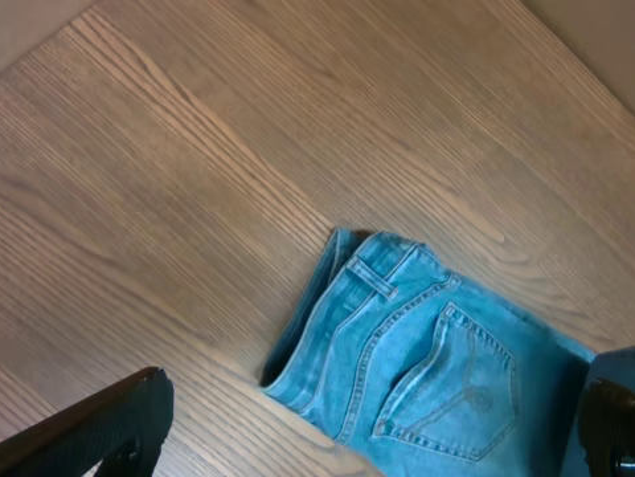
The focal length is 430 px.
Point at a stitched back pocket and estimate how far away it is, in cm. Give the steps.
Position in the image: (449, 406)
Opposite edges: (427, 447), (496, 340)
Apparent size = sqrt((496 - 427)^2 + (447 - 340)^2) = 127 px
Physical size: about 12.8 cm
Depth = focal length * physical size / apparent size = 430 * 12.8 / 127 = 43.3 cm
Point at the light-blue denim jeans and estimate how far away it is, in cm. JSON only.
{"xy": [420, 369], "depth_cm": 42.7}
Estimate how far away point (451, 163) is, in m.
0.486
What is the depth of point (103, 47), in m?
0.410
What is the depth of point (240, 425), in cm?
40.0
